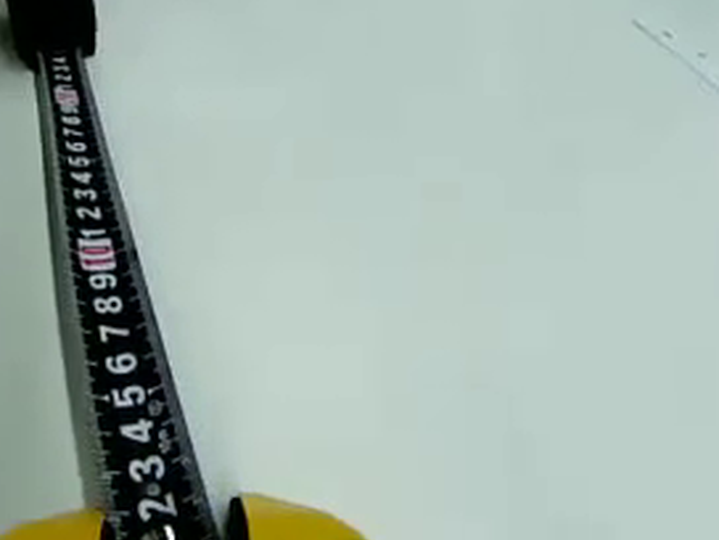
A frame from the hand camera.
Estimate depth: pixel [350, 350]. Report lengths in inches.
6.4 in or so.
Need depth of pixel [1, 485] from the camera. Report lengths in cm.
I'd estimate 11.5 cm.
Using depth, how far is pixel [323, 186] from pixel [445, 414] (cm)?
approx 9.4 cm
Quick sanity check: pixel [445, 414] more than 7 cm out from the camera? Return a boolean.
true
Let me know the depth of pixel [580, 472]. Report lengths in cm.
Its depth is about 15.0 cm.
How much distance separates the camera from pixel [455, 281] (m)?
Looks like 0.186 m.
